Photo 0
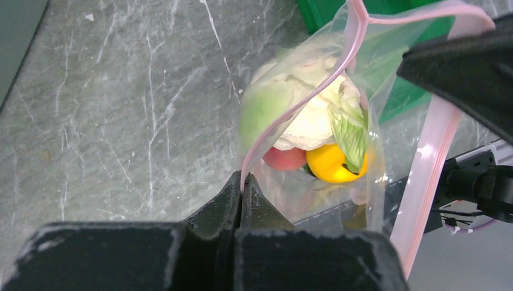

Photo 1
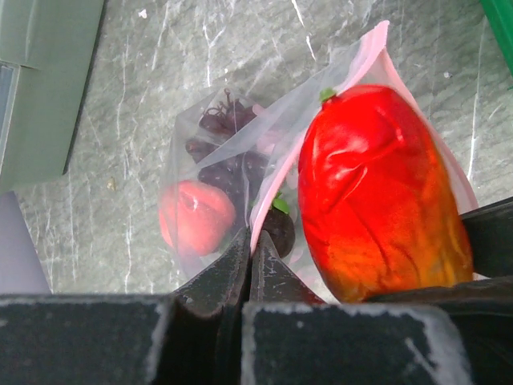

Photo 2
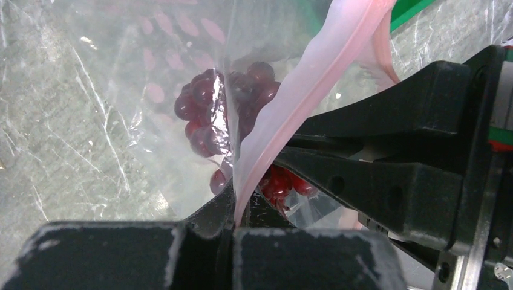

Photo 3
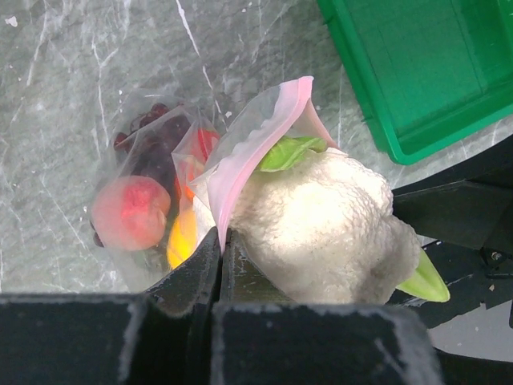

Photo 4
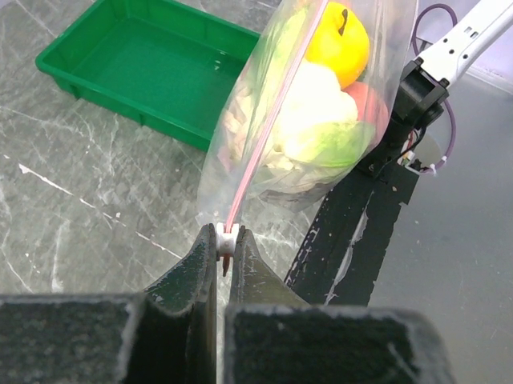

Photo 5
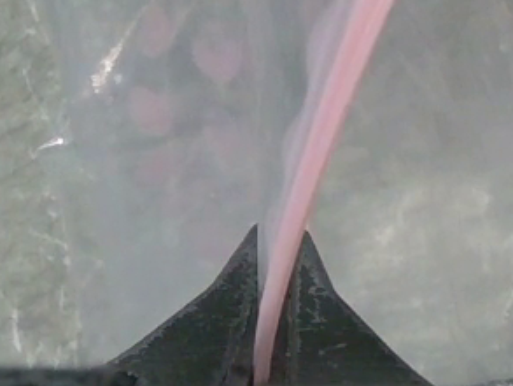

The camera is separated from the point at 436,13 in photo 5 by 0.348 metres.
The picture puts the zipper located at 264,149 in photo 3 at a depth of 0.138 metres.
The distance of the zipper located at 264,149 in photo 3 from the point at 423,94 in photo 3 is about 0.392 metres.
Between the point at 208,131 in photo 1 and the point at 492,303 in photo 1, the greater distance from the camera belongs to the point at 208,131 in photo 1.
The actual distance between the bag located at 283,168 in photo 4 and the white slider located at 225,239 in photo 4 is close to 0.127 metres.
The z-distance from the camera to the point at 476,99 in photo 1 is 0.326 metres.
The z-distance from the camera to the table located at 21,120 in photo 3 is 0.381 metres.
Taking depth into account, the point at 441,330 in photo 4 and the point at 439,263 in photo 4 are 0.097 metres apart.
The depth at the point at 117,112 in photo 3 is 0.397 metres.
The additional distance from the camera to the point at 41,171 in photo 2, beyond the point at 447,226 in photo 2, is 0.313 metres.
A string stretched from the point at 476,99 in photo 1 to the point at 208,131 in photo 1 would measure 0.266 metres.
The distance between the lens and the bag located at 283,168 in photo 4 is 0.246 metres.
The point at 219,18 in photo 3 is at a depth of 0.403 metres.
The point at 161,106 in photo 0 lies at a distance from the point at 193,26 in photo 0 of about 0.142 metres.
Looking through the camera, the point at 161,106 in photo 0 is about 0.429 metres away.
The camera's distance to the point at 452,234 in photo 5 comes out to 0.378 metres.
